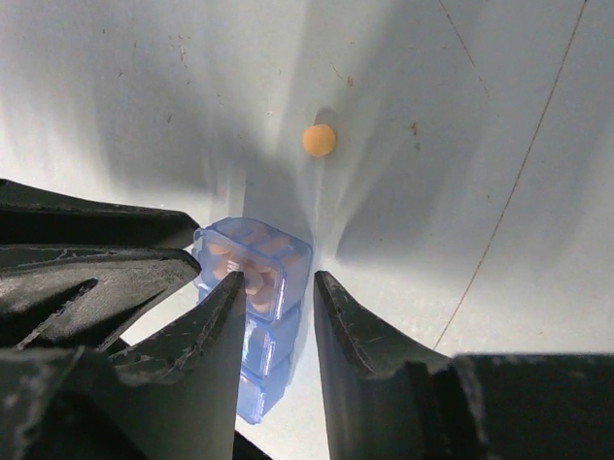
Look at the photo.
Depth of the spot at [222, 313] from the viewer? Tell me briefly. Depth: 10.2 centimeters.
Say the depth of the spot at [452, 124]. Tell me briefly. 11.9 centimeters from the camera.
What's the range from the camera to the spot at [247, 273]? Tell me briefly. 14.9 centimeters, roughly.
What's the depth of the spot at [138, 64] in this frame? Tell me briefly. 17.8 centimeters.
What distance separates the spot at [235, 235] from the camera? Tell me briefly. Around 15.0 centimeters.
